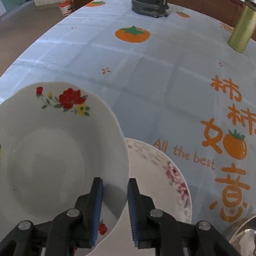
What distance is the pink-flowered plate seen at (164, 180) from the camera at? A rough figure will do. The camera is 18 centimetres from the pink-flowered plate seen at (164, 180).
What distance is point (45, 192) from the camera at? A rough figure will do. The camera is 14 centimetres from point (45, 192).
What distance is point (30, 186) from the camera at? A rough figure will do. The camera is 14 centimetres from point (30, 186).
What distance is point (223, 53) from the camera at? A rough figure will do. The camera is 35 centimetres from point (223, 53).
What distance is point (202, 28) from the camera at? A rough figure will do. The camera is 41 centimetres from point (202, 28).
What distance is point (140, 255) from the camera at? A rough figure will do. The camera is 14 centimetres from point (140, 255).
